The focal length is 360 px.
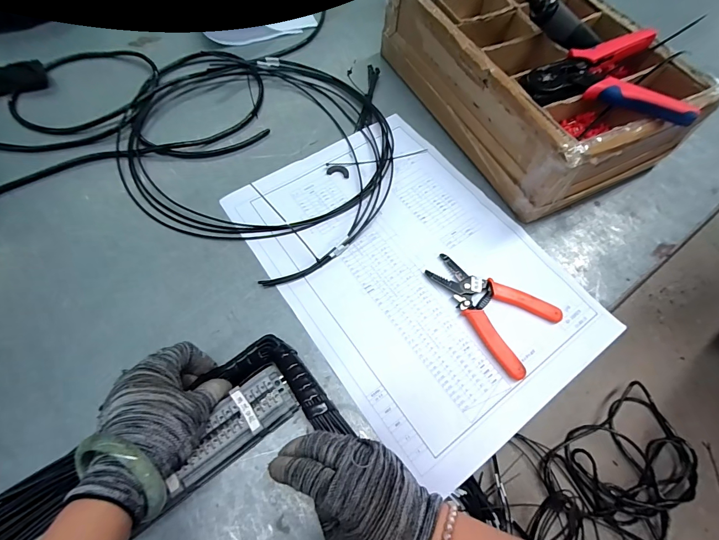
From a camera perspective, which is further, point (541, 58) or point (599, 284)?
point (541, 58)

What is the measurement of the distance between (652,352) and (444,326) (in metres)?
0.759

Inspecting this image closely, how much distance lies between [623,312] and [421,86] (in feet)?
2.485

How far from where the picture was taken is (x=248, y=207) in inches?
18.56

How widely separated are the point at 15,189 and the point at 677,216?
0.898 m

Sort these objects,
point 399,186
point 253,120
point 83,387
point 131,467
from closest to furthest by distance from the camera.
1. point 131,467
2. point 83,387
3. point 399,186
4. point 253,120

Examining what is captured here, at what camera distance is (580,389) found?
81.4cm

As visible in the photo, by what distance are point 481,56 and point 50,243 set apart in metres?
0.572

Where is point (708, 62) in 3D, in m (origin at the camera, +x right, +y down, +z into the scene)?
(0.656, -0.389, 0.682)

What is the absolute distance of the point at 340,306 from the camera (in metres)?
0.409

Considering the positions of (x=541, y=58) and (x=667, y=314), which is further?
(x=667, y=314)

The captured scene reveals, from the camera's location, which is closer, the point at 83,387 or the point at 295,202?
the point at 83,387

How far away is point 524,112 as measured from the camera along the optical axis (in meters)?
0.404

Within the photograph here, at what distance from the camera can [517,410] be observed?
374mm

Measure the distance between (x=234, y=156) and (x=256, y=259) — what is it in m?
0.178

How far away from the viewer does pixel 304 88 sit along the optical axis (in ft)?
1.907

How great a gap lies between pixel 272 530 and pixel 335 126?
19.55 inches

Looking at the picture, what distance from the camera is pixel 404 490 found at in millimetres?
276

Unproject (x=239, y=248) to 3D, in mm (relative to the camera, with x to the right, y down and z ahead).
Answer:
(-146, -26, 441)

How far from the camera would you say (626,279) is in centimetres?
44.3

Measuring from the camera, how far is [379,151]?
51.6 cm

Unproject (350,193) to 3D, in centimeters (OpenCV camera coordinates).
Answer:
(-1.3, -10.2, 48.6)

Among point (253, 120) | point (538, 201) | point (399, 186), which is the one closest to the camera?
point (538, 201)
